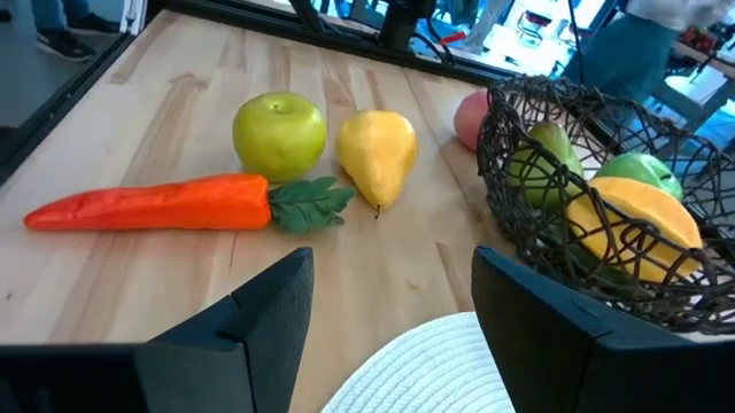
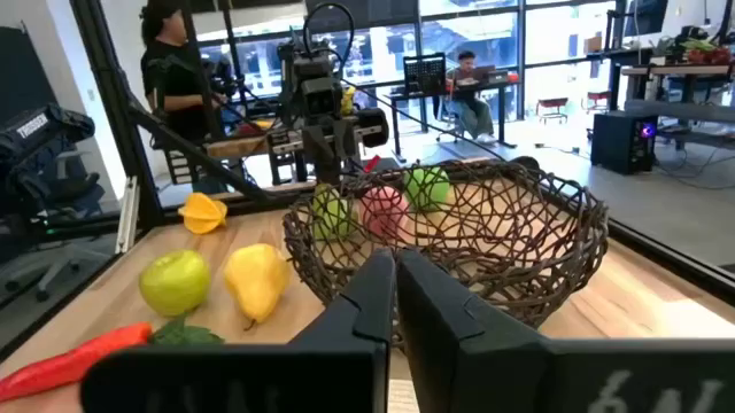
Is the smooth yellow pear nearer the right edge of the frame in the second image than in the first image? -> no
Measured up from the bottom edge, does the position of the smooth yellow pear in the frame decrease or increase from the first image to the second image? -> decrease
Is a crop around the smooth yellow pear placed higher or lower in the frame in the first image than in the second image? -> higher
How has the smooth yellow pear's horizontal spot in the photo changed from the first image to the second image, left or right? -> left
